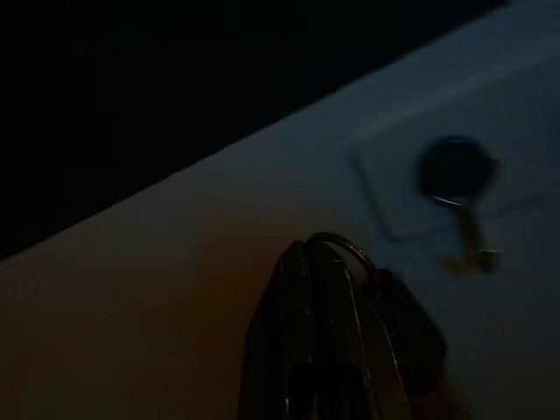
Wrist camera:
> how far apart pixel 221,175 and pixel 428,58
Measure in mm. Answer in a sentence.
That's roughly 87 mm.
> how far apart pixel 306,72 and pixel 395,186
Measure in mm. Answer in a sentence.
That's roughly 53 mm.
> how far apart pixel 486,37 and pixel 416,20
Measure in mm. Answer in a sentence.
That's roughly 22 mm.
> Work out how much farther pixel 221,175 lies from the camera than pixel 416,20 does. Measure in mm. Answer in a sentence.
Pixel 221,175 is 29 mm farther back.
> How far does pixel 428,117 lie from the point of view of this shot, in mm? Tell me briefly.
117 mm from the camera.
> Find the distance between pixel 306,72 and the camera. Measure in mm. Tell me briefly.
Depth: 129 mm.
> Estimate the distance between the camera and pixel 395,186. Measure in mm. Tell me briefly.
Looks like 122 mm.
